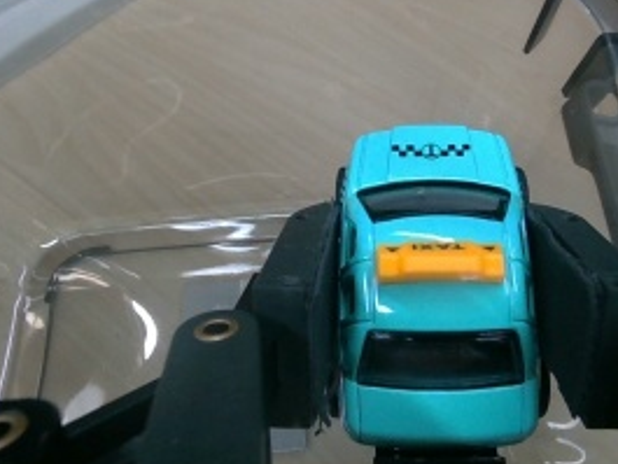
[request] will need to grip the teal toy taxi, how wide is it
[reply] 3.2 cm.
[request] Checking: how far is the teal toy taxi from my camera right now?
[reply] 8.1 cm.
[request] Need the teal toy taxi's length.
[reply] 6.2 cm.
